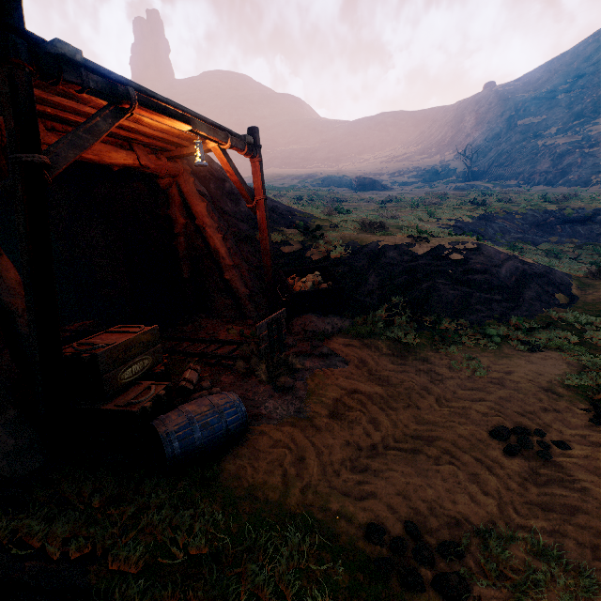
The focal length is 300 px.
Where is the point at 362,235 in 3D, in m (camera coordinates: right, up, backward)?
(2.38, 2.52, -11.62)

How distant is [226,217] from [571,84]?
83834mm

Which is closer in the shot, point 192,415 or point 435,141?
point 192,415

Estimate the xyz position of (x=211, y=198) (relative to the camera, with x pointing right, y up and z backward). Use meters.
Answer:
(-2.85, 3.28, -9.66)

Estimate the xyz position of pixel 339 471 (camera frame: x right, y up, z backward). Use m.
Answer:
(0.45, -1.98, -3.47)

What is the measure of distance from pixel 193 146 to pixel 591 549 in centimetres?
895

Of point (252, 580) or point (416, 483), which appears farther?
point (416, 483)

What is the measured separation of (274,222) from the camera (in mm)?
12070

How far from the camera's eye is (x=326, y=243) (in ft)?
33.9

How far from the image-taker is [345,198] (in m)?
36.7

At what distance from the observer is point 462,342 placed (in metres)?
7.18

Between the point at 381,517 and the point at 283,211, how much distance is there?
12.1 meters

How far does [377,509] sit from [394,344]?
14.4 ft

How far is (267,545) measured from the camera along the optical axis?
254 centimetres

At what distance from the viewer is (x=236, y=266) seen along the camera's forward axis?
848 cm

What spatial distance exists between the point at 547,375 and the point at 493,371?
2.83 feet

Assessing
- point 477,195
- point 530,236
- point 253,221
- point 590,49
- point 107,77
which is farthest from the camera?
point 590,49

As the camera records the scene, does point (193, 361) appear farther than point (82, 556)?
Yes

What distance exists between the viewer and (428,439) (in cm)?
403

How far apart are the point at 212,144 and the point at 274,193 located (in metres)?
37.0

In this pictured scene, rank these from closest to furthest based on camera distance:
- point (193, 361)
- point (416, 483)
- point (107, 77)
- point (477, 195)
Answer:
point (416, 483) < point (107, 77) < point (193, 361) < point (477, 195)

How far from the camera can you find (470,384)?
5301mm

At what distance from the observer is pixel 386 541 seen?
271 cm
